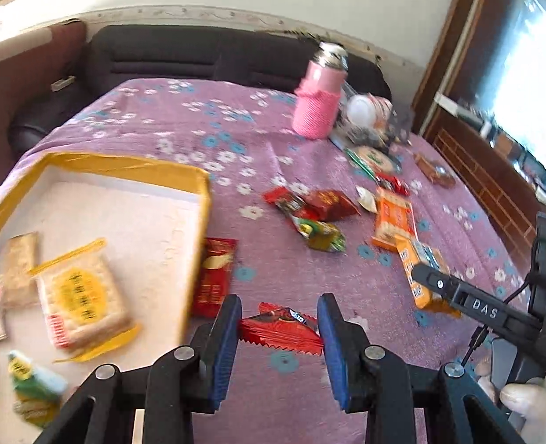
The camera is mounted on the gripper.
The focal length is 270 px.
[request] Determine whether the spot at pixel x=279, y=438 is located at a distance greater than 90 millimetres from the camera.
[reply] yes
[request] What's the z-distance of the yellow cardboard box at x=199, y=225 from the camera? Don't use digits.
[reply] two hundred twenty-two millimetres
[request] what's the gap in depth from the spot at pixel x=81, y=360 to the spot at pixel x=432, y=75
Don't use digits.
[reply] one thousand one hundred seventy-eight millimetres
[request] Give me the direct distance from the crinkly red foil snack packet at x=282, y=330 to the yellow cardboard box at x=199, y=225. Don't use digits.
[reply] one hundred thirty-eight millimetres
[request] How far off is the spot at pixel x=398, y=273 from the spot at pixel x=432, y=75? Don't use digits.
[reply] one thousand six hundred sixty-five millimetres
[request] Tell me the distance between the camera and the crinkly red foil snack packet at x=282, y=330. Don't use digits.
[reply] one hundred eight millimetres
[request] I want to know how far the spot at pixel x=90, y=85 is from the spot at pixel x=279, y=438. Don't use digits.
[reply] one thousand seven hundred twenty-four millimetres
